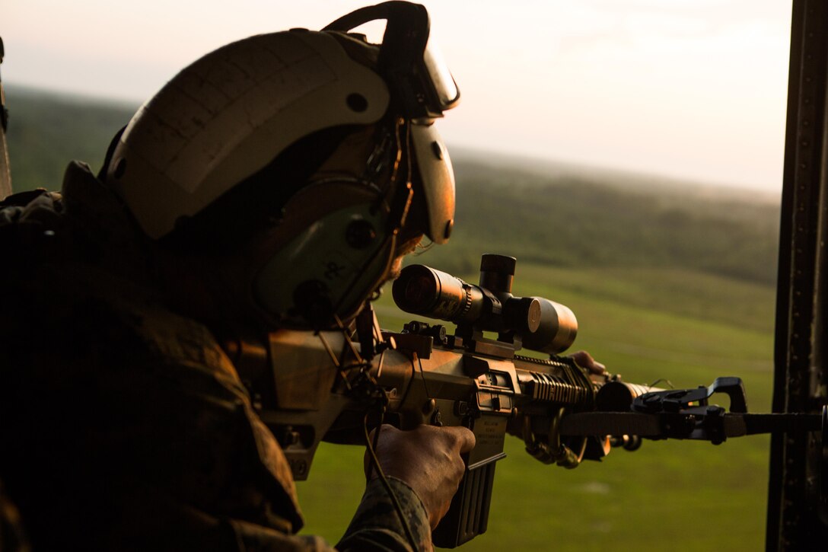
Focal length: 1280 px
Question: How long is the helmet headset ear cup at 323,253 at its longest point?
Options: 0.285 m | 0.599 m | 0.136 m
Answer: 0.136 m

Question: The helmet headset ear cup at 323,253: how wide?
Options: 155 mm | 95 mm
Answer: 95 mm

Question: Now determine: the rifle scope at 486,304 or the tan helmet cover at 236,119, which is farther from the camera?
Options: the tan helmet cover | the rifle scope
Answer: the rifle scope

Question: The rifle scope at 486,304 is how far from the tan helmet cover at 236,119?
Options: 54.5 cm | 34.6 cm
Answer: 54.5 cm

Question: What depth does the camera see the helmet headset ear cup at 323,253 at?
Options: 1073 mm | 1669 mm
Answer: 1073 mm

